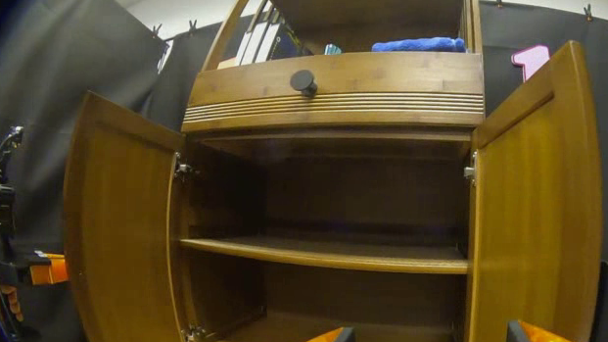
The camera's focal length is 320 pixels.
What's the distance from my viewpoint to point x=239, y=30? Report lengths in inches. Tell me briefly. Answer: 45.5 inches.
For my depth test, please say which of point x=404, y=292 and point x=340, y=60 is the farther object. Tell me briefly. Answer: Point x=404, y=292, I'd say.
Looking at this photo, what's the depth of point x=297, y=195? Report lengths in inches. Tell me briefly. Answer: Estimated at 35.9 inches.
